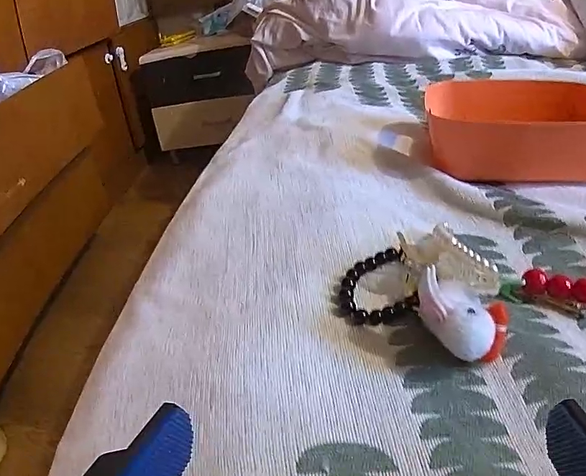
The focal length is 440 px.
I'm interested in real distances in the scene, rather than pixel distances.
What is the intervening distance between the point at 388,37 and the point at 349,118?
330 mm

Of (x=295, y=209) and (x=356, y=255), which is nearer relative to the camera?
(x=356, y=255)

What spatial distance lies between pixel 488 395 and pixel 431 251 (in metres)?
0.092

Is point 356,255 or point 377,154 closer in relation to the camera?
point 356,255

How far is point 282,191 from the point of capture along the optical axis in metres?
0.405

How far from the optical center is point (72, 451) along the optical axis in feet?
0.749

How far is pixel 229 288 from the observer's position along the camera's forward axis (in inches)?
12.05

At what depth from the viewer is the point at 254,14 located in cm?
112.1

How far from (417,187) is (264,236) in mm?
147

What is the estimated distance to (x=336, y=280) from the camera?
0.947ft

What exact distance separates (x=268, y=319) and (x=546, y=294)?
0.181 m

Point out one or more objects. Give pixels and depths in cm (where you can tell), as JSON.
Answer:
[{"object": "white plush toy", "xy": [463, 327], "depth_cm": 20.4}, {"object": "bed", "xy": [287, 359], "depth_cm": 24.0}, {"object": "black bead bracelet", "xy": [359, 291]}, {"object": "orange plastic bin", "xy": [524, 140], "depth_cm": 34.2}]

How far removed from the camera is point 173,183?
1482 millimetres

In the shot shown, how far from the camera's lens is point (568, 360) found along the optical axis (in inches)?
8.23

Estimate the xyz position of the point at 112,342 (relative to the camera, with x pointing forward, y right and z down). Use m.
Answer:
(0.304, -0.136, 0.073)

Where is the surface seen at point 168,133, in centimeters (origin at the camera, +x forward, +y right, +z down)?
(153.6, -45.5, -37.8)

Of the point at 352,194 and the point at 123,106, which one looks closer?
the point at 352,194

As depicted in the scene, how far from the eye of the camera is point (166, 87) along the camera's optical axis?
1.431 meters
